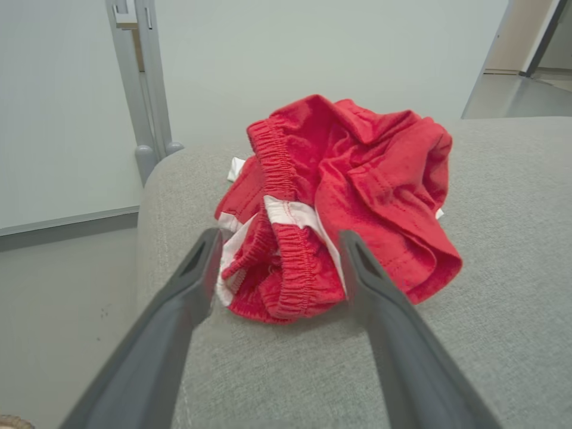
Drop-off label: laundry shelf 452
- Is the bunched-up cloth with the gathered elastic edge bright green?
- No, it's red with white parts.
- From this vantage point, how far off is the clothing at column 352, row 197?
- 19.0 cm
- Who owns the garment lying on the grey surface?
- I can't tell from the photo who owns it.
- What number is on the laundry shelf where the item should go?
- The item should go to laundry shelf 452.
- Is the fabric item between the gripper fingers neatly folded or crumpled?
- It is crumpled in a loose heap.
